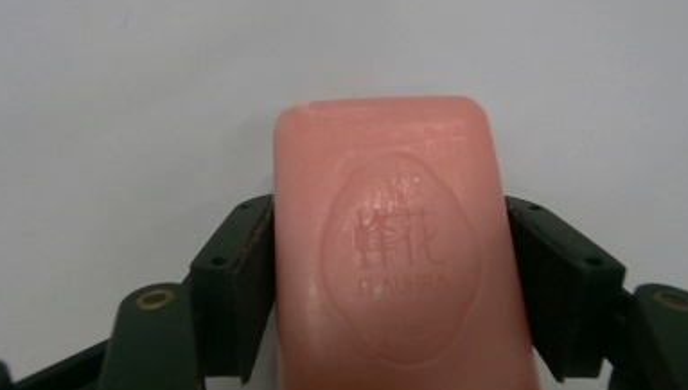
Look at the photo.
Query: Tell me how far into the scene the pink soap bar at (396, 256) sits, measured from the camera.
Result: 0.077 metres, roughly.
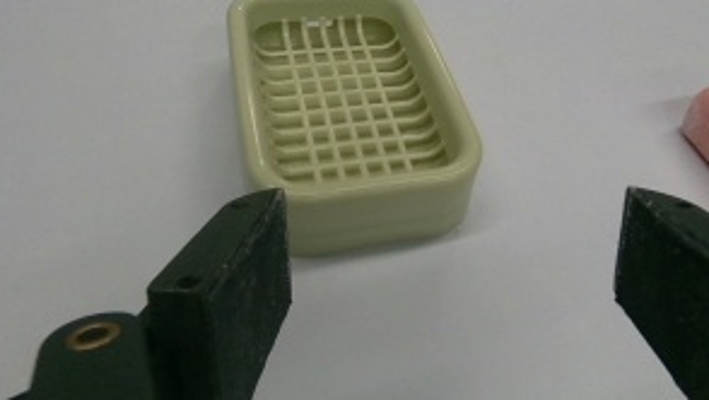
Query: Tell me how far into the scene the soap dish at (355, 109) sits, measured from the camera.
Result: 0.218 metres, roughly.
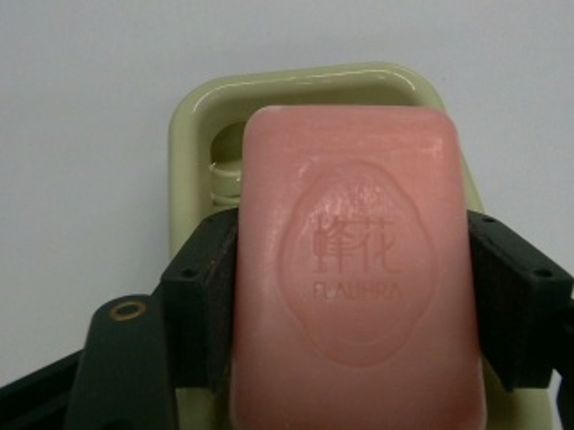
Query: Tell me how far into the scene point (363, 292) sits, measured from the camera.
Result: 0.075 metres, roughly.
